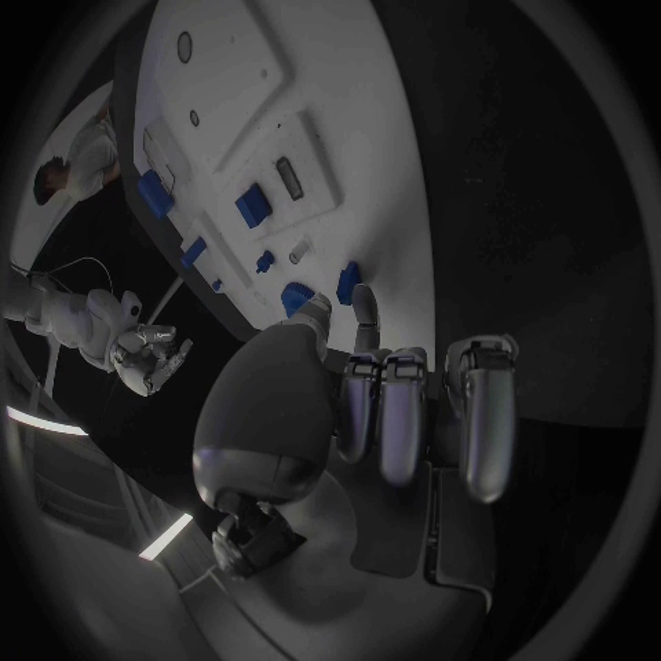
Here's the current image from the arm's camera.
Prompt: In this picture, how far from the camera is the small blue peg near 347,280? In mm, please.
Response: 135 mm.

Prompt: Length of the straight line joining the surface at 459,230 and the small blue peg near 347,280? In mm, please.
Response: Best guess: 80 mm.

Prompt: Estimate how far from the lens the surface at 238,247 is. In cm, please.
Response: Close to 21.0 cm.

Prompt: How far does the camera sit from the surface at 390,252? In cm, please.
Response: The surface at 390,252 sits about 12.1 cm away.

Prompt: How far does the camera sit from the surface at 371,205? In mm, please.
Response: 104 mm.

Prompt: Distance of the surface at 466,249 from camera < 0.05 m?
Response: No

